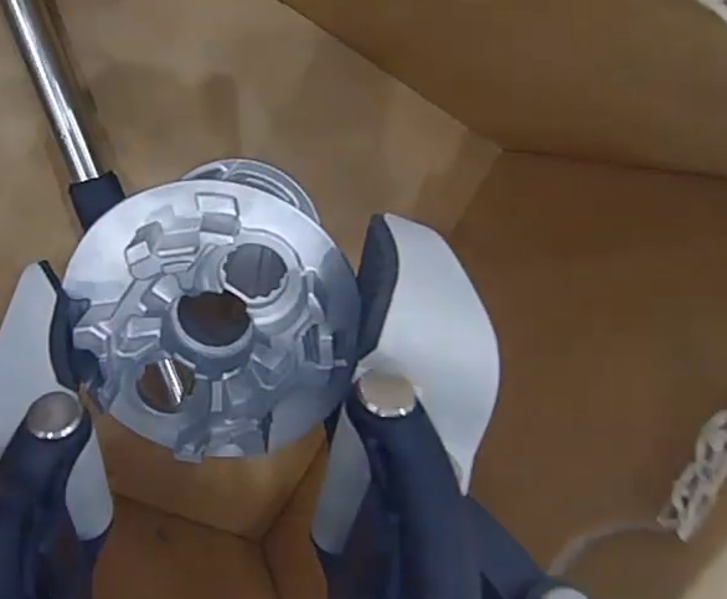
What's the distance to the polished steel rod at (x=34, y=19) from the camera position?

18.2cm

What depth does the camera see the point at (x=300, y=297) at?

11.3cm

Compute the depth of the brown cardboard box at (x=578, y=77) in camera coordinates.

17.0cm

